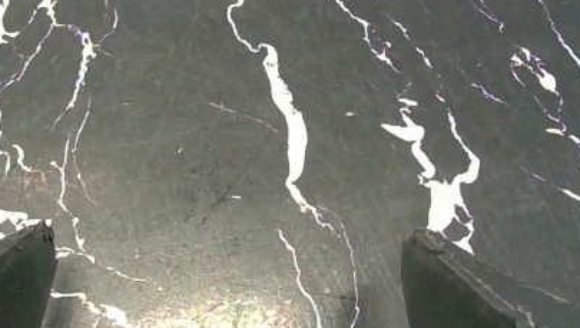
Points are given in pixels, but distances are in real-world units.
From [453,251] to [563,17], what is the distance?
0.479 feet

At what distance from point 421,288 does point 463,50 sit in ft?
0.369

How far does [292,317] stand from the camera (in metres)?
0.172

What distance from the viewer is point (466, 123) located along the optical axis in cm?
20.8

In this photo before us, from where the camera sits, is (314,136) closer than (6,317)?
No

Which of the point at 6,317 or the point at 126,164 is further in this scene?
the point at 126,164

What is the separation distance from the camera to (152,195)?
0.178m

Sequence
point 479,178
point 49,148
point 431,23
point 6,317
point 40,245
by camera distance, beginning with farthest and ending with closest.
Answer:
point 431,23
point 479,178
point 49,148
point 40,245
point 6,317

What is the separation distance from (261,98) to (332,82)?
2.5cm

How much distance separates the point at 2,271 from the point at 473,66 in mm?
165

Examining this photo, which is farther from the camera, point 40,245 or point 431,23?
point 431,23

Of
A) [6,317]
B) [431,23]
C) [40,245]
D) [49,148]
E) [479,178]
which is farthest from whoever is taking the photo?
[431,23]

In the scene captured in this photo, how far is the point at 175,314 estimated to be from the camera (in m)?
0.166

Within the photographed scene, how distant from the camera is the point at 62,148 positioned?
0.178 metres

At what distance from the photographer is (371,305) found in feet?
0.583

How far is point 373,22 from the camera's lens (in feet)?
0.709

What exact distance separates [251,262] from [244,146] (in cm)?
3.6

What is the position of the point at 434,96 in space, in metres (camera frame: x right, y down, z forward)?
(0.048, -0.022, 0.209)

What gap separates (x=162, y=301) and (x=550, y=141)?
0.449ft

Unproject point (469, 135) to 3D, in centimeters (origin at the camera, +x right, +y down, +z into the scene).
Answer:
(5.8, -0.9, 20.6)

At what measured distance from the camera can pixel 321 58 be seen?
207mm

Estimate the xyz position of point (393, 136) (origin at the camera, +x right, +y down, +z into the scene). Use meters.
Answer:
(0.033, -0.009, 0.200)

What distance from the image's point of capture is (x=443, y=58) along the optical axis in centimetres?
21.6
